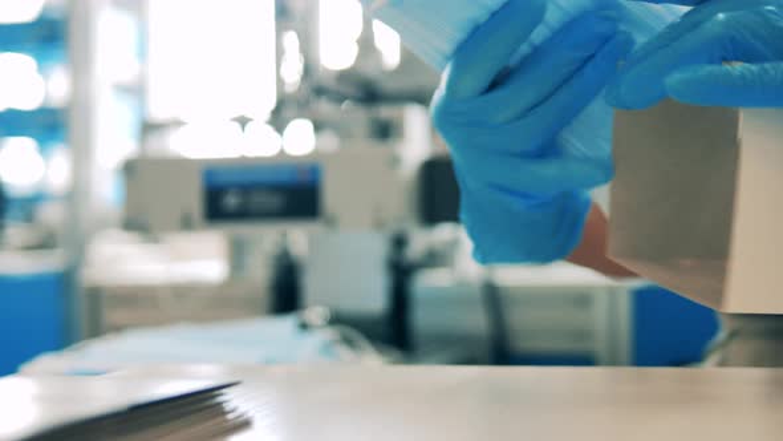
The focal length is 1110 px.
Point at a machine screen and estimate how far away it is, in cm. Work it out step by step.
Location: (263, 193)
Endpoints: (205, 194), (320, 190)
Apparent span = √((320 − 205)² + (194 − 190)²) = 115 px
Physical span ≈ 20.1 cm
Depth = focal length × physical span / apparent span = 1110 × 20.1 / 115 = 194.0 cm
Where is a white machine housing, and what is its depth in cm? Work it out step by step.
Location: (268, 193)
Endpoints: (128, 195), (404, 190)
Apparent span = √((404 − 128)² + (195 − 190)²) = 276 px
Physical span ≈ 47.9 cm
Depth = focal length × physical span / apparent span = 1110 × 47.9 / 276 = 192.6 cm
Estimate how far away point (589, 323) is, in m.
1.823
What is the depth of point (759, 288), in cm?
95.1
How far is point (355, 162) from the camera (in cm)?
188.7
